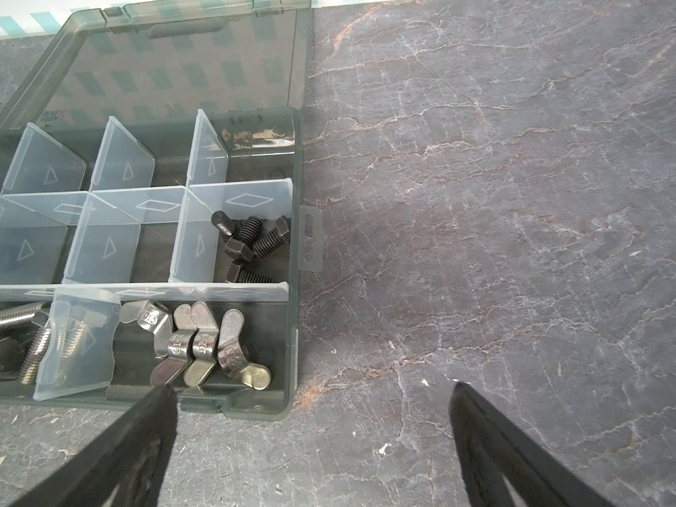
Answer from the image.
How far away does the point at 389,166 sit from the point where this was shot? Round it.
0.25 metres.

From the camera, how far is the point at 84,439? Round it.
0.19 metres.

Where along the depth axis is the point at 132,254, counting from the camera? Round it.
0.22 metres.

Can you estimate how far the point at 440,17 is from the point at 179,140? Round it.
0.29 metres.

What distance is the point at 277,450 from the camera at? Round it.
0.19 metres.

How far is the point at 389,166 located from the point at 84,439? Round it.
0.30 metres.

